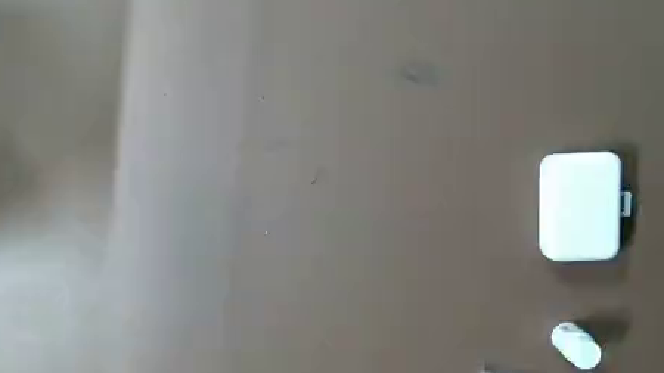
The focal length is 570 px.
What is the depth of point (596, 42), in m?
0.571
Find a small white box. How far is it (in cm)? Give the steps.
Location: (582, 193)
Edges: (582, 152), (582, 260)
Size in the image = 260 - 152 = 108 px
Actual size ≈ 10.7 cm
Depth = focal length · actual size / size in the image = 570 · 10.7 / 108 = 56.5 cm
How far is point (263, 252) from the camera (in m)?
0.614
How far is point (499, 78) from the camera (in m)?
0.579
